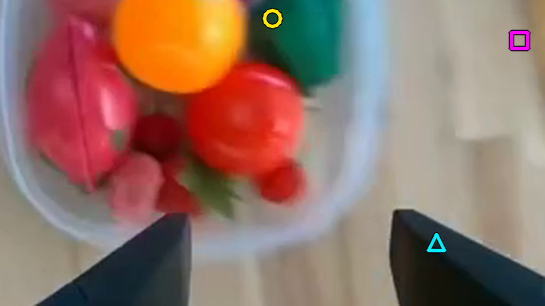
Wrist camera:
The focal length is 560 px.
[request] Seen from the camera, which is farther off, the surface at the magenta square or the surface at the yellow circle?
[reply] surface at the magenta square
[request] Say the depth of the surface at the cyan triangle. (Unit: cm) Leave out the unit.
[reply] 9.1
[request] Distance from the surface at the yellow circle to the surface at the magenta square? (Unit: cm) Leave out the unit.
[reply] 17.2
